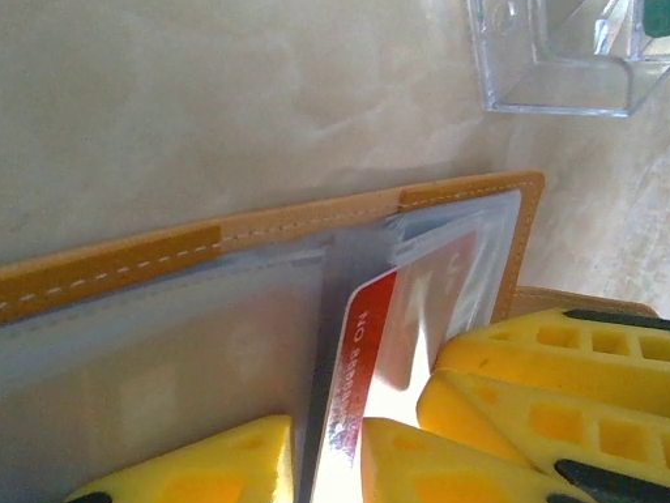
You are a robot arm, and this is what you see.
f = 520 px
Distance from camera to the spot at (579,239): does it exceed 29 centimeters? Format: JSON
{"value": false}
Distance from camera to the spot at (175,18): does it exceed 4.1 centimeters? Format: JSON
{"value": true}
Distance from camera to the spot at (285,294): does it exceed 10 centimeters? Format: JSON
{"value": false}
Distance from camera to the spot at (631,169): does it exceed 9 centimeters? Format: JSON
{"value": true}
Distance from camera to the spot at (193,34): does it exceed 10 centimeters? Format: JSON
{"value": false}
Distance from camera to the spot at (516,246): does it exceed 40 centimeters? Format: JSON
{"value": false}
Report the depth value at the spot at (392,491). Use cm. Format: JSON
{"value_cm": 6.4}
